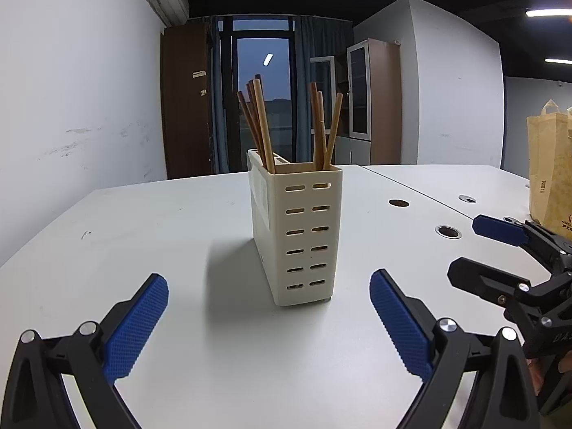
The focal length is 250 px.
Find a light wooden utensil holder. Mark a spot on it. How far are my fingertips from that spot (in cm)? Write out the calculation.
Where the fingertips would meet: at (270, 272), depth ~ 13.1 cm
Light wooden utensil holder: at (297, 202), depth ~ 23.7 cm
Ahead = object depth - fingertip depth = 23.7 - 13.1 = 10.6 cm
Right of the fingertips ~ 2.6 cm
Down from the fingertips ~ -3.9 cm
Straight-line distance = sqrt(ahead**2 + right**2 + down**2) = sqrt(10.6**2 + 2.6**2 + (-3.9)**2) = 11.6 cm
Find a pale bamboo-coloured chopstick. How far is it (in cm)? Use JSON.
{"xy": [329, 147], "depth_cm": 26.4}
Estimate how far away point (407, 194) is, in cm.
66.1
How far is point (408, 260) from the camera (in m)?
0.358
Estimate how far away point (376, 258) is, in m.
0.376
